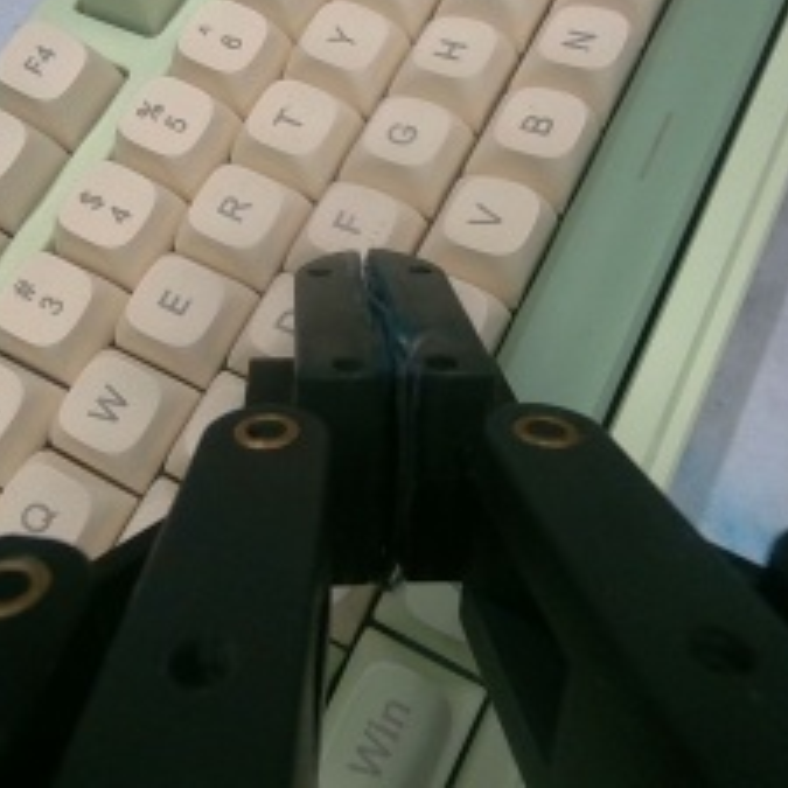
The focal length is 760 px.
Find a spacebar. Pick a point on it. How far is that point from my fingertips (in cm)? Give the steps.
Where the fingertips would meet: pixel (356, 335), depth ≈ 10.8 cm
Spacebar: pixel (565, 351), depth ≈ 10.9 cm
Ahead = object depth - fingertip depth = 10.9 - 10.8 = 0.1 cm
Right of the fingertips ≈ 3.0 cm
Down from the fingertips ≈ 0.2 cm
Distance = √(ahead² + right² + down²) = √(0.1² + 3.0² + 0.2²) = 3.0 cm
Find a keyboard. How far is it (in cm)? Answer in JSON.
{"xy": [520, 113], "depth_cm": 12.3}
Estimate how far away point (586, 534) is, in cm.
6.4
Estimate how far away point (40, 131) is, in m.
0.134
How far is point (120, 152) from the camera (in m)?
0.128
